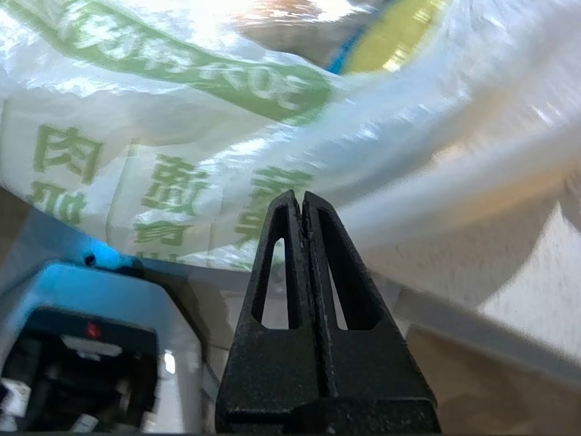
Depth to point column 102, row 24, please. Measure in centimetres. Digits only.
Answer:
17.2
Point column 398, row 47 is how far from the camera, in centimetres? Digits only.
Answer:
21.1
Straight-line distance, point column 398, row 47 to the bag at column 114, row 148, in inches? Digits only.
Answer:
5.9
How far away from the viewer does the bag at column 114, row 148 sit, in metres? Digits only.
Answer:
0.172
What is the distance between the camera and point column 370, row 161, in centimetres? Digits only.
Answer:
16.6
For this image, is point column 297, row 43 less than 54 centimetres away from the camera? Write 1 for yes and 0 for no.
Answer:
1
